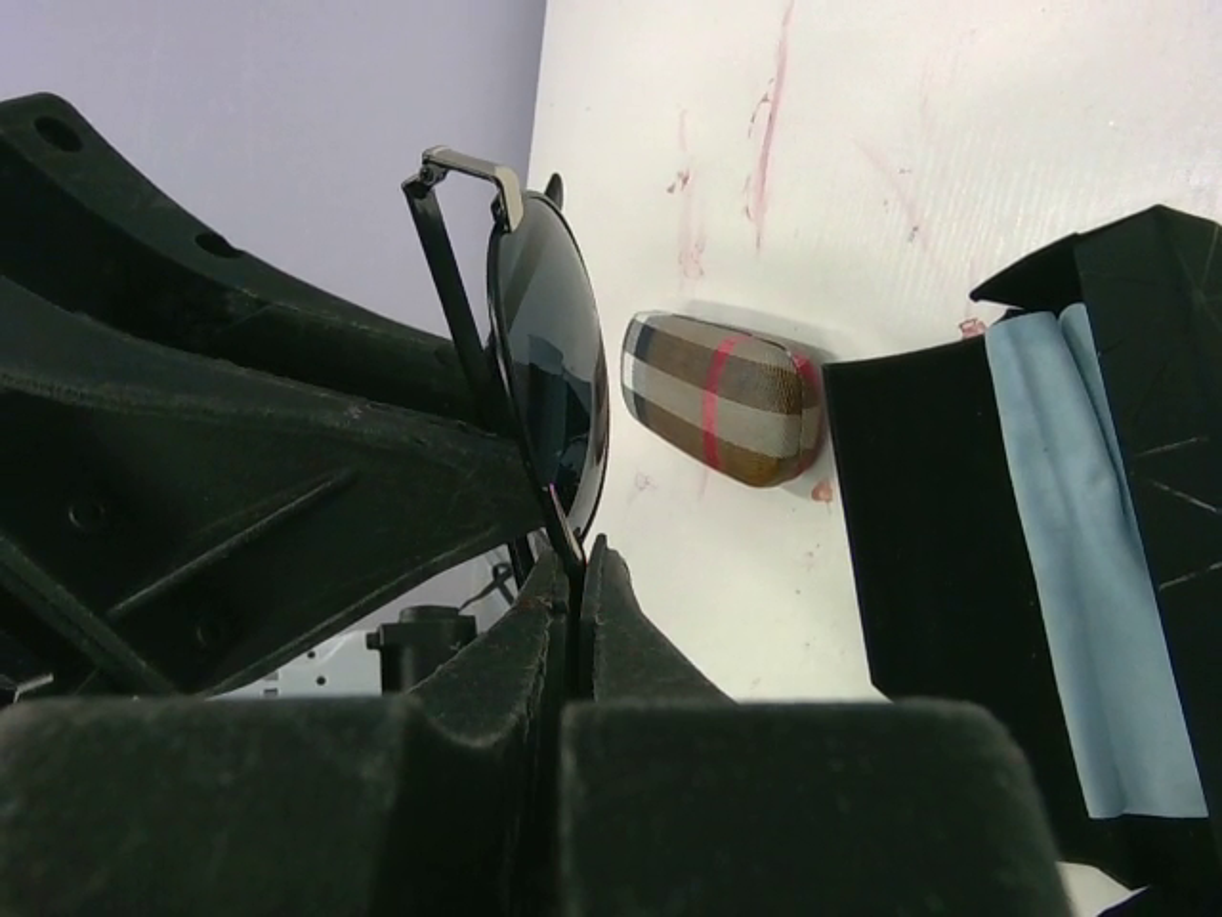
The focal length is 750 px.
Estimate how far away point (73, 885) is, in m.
0.03
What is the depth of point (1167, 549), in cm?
16.2
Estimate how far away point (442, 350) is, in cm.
14.5
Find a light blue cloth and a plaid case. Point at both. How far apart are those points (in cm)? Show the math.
Light blue cloth: at (1131, 744), depth ≈ 18.5 cm
Plaid case: at (722, 392), depth ≈ 31.7 cm
Offset across the image ≈ 13.1 cm
Depth offset = 31.7 - 18.5 = 13.2 cm
Straight-line distance = sqrt(offset across the image^2 + depth offset^2) = sqrt(13.1^2 + 13.2^2) = 18.6 cm
